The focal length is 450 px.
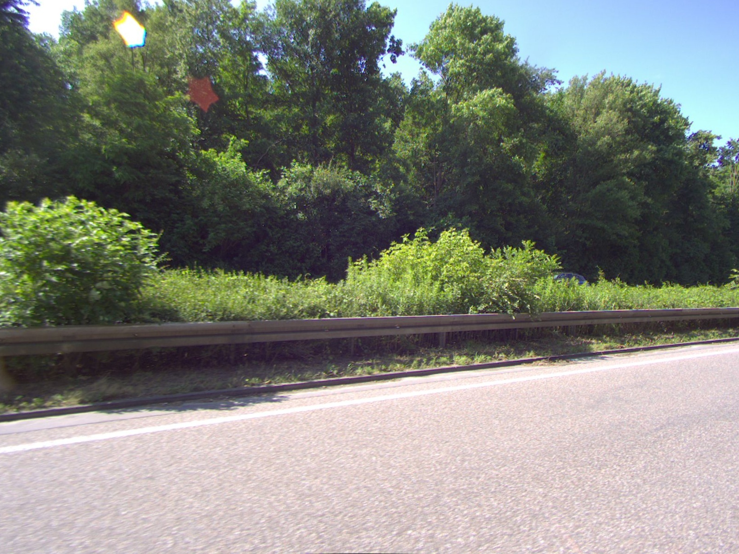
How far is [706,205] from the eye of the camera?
182 ft

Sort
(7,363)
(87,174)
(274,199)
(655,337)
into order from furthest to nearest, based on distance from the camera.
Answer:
(274,199), (87,174), (655,337), (7,363)

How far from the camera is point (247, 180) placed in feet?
78.0

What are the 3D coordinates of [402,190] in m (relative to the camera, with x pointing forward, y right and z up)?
(29.55, 2.13, 5.39)

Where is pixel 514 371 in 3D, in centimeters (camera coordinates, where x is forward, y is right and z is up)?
(730, 232, -146)

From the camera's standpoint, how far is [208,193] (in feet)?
72.0

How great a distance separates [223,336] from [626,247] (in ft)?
140

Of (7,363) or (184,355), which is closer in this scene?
(7,363)

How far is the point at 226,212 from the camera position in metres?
21.9

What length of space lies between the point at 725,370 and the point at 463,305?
4525mm

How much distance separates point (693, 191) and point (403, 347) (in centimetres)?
5076

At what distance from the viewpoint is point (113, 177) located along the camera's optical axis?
22.4m

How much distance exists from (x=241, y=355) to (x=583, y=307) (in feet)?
26.8

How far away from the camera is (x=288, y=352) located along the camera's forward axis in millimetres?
6974

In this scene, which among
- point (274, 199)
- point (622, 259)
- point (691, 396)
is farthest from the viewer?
point (622, 259)

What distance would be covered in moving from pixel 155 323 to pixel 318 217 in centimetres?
2005

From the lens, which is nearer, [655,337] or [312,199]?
[655,337]

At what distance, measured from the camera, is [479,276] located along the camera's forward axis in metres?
9.55

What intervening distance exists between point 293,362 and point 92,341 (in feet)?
8.58

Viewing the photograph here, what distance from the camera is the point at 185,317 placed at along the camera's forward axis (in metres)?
6.10

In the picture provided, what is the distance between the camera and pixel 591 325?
1120cm

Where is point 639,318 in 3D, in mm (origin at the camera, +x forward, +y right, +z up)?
(12192, 7185, -1063)

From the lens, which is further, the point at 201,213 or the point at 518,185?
the point at 518,185
